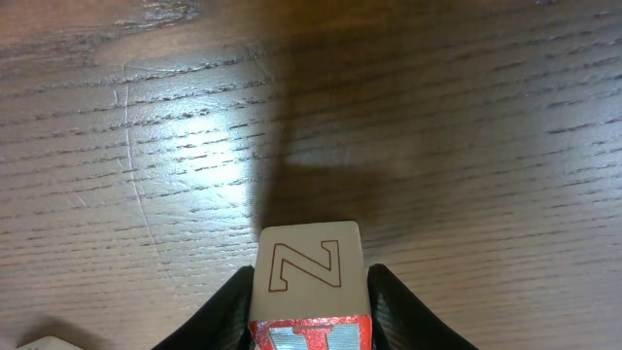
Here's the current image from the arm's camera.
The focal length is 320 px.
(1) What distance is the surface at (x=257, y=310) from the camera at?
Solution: Roughly 3.1 inches
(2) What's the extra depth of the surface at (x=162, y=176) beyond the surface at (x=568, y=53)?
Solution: Roughly 0.8 inches
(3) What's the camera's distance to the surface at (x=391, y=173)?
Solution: Roughly 3.3 inches
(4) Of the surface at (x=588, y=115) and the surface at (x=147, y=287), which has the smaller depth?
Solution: The surface at (x=588, y=115)
